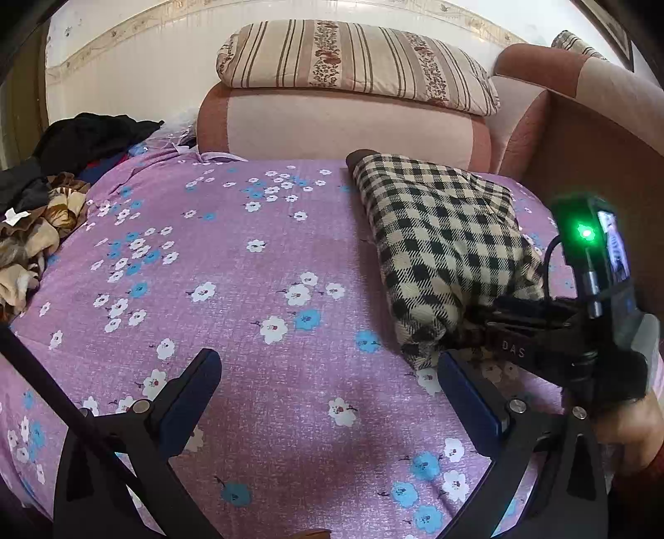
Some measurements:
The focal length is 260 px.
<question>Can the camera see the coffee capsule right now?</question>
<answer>no</answer>
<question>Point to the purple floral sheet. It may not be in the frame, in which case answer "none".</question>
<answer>257,290</answer>
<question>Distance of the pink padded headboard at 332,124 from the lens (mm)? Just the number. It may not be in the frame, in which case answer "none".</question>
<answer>509</answer>
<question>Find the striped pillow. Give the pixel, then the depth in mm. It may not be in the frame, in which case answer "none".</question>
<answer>352,62, 428 mm</answer>
